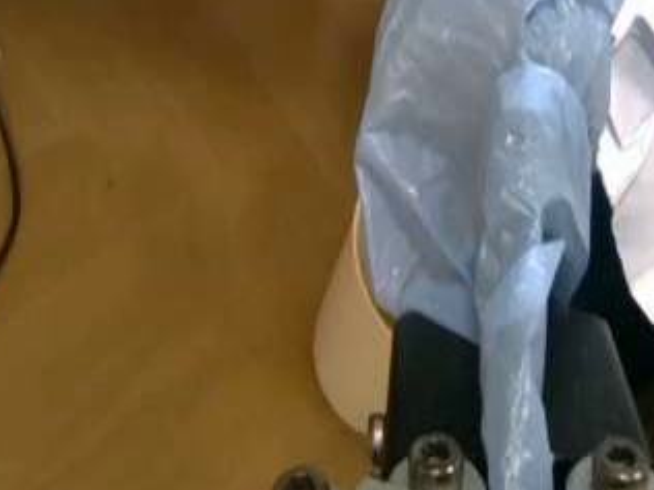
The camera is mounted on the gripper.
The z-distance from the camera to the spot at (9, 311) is 85.1 centimetres.
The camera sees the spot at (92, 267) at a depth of 89.8 centimetres.
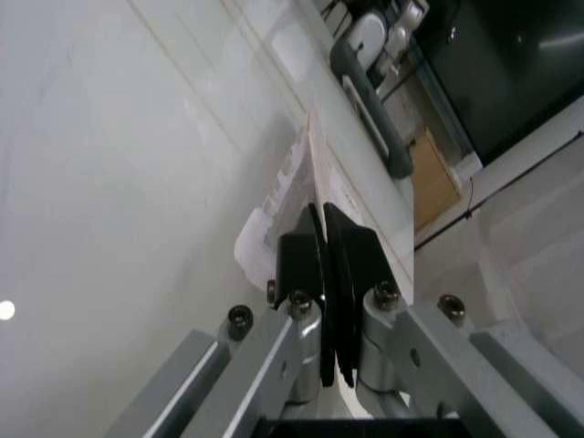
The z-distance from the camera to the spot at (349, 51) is 49.7 centimetres.
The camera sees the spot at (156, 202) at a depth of 12.8 centimetres.
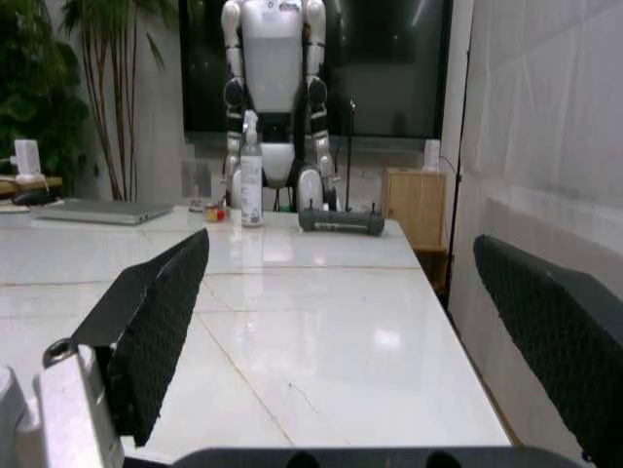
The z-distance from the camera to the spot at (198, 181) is 223.5 centimetres.
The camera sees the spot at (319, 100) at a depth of 109.5 centimetres.
